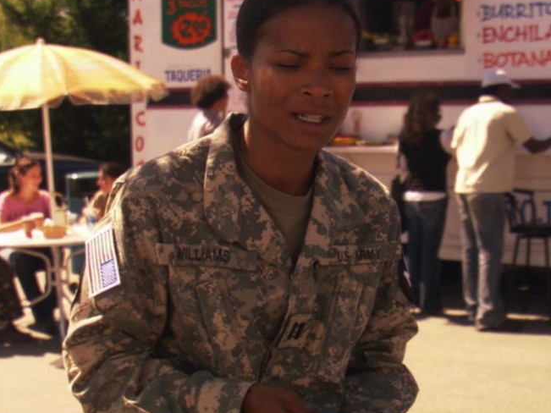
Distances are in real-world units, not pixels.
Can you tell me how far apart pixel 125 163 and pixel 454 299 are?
9.68 metres

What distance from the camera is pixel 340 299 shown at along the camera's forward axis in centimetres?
210

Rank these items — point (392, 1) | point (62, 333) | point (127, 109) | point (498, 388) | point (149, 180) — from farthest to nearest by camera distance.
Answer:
1. point (127, 109)
2. point (392, 1)
3. point (62, 333)
4. point (498, 388)
5. point (149, 180)

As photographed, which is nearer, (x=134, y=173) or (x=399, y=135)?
(x=134, y=173)

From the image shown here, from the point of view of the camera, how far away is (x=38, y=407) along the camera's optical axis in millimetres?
6269

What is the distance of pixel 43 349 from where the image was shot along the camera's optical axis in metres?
7.77

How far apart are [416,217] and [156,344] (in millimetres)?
6588

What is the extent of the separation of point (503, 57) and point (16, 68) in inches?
155

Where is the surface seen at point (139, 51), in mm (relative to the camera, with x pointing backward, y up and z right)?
(-10334, 1555, -1363)

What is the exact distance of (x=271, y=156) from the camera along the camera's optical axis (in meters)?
2.10

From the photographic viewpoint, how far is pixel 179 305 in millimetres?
1990

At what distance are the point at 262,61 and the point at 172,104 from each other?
8.29m

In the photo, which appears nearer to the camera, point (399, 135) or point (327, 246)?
point (327, 246)

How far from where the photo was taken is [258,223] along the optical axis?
2055 mm

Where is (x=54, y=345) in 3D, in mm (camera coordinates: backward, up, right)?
(-7923, -1080, -1712)

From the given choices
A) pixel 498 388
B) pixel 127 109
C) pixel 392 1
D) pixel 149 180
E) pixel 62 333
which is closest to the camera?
pixel 149 180

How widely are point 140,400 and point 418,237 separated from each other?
685 cm

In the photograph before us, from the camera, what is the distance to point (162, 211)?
198cm

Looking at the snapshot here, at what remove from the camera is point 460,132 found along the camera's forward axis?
818 cm

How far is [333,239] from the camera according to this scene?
2.09 metres

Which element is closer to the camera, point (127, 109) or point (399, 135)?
point (399, 135)

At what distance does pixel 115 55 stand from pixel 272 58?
56.5 feet

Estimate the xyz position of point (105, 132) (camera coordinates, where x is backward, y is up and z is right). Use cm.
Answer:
(-1787, 129, -295)
